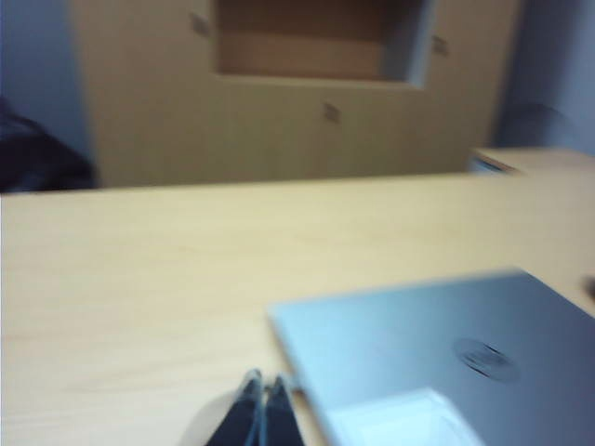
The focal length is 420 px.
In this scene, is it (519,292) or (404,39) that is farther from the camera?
(404,39)

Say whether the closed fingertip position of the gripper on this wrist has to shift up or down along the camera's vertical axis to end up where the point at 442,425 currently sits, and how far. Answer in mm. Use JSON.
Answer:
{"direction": "down", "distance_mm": 104}

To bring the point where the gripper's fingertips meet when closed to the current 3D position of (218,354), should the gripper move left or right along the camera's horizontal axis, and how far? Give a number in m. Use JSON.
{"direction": "left", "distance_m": 0.067}

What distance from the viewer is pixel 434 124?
1.985m

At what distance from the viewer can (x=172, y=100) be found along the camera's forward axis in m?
1.620

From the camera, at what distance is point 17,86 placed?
197.5 cm

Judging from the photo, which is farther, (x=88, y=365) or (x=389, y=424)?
(x=88, y=365)

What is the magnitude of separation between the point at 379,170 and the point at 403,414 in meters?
1.786

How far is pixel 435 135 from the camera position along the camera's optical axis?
2.014 m

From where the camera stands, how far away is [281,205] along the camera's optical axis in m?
0.669

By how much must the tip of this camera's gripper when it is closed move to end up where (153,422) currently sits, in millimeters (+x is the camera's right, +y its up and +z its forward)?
(-101, -106, 213)

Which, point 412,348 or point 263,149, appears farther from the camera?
point 263,149

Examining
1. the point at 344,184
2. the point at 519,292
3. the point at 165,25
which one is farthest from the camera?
the point at 165,25

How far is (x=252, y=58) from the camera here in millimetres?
1987

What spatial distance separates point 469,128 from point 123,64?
1.541 metres

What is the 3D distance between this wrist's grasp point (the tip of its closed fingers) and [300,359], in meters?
0.260

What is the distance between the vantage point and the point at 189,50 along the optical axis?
5.146 ft

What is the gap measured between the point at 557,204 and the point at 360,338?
23.22 inches

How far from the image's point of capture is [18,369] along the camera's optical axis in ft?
1.117

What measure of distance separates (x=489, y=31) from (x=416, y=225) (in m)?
1.585

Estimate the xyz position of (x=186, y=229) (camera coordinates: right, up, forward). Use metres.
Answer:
(-0.161, -0.008, 0.572)

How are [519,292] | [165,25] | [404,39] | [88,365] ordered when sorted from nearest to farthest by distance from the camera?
[88,365], [519,292], [165,25], [404,39]

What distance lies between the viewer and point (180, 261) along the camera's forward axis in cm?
50.1

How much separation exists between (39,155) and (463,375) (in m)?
1.933

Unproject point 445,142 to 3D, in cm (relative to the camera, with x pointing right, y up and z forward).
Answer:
(68.2, 39.7, 205.6)

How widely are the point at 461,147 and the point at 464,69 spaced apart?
0.385m

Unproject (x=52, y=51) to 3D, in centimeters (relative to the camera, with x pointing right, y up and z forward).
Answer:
(-117.4, 80.3, 196.6)
